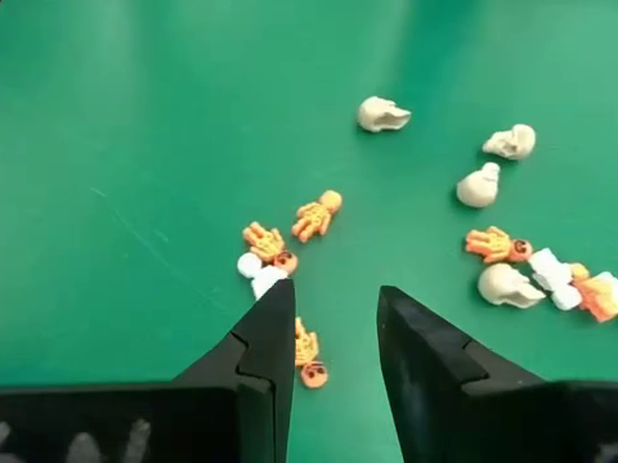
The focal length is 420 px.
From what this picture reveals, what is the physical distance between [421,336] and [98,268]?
0.667ft

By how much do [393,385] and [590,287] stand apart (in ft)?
0.650

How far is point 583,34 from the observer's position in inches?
13.75

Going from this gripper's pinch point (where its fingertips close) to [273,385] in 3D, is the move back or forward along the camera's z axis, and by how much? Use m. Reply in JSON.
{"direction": "back", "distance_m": 0.044}

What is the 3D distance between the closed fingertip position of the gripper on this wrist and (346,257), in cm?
13.4

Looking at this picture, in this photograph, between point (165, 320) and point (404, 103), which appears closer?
point (165, 320)

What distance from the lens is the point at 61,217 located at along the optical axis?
23.8 centimetres

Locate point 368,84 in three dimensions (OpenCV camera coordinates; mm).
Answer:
(43, -107, 304)

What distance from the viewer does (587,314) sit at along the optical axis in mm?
239

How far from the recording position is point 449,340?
0.074m

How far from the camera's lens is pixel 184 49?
30.5cm

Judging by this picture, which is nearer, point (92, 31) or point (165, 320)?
point (165, 320)

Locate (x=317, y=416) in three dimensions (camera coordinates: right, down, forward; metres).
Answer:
(0.004, 0.089, 0.202)

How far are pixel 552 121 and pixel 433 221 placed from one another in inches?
5.17

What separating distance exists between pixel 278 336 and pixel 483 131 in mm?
268

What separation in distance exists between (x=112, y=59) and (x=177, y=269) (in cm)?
17.3

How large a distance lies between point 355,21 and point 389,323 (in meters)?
0.308

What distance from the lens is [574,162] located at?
28.8 centimetres

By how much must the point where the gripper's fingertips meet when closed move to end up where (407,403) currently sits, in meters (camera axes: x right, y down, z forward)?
(0.011, 0.014, -0.029)

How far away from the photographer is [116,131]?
26.8 cm

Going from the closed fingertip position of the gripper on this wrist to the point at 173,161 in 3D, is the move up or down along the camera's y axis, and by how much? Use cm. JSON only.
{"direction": "up", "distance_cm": 6.3}

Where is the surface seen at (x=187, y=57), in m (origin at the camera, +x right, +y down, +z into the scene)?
(-0.089, -0.127, 0.302)

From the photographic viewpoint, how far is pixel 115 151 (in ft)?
0.858

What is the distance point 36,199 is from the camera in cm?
24.1

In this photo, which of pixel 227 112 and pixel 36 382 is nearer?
pixel 36 382
